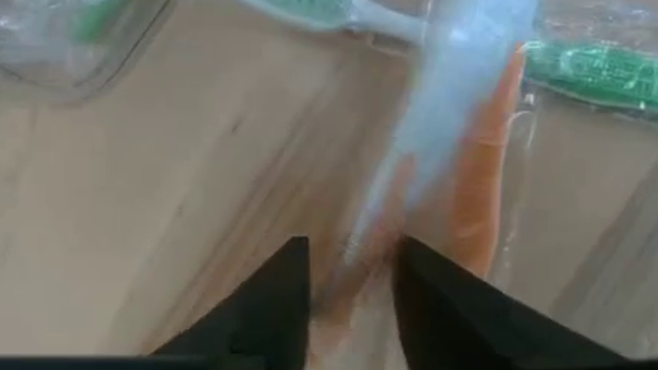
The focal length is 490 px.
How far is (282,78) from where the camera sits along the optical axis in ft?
0.385

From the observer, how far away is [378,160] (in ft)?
0.368

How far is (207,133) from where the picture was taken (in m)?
0.122

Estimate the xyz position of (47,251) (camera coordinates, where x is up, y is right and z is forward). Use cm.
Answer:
(-1.8, -7.7, 13.1)

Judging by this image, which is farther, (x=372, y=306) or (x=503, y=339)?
(x=372, y=306)

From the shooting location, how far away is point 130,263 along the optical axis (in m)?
0.128

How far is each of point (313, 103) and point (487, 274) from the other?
0.055 metres

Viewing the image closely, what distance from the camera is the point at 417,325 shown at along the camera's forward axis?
3.47 inches

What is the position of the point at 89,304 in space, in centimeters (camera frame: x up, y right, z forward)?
(-3.2, -6.5, 13.0)

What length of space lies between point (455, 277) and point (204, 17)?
86 millimetres

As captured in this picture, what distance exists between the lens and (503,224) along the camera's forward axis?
10.8 centimetres

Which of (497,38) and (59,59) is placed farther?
(59,59)

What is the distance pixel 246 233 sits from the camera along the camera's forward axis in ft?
0.400

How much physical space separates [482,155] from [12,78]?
12.3 centimetres

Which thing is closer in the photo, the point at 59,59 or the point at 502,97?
the point at 502,97

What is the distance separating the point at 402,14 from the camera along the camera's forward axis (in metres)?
0.108

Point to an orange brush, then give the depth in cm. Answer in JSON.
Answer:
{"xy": [478, 175], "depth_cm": 10.6}

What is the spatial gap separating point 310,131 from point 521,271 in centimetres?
5.7
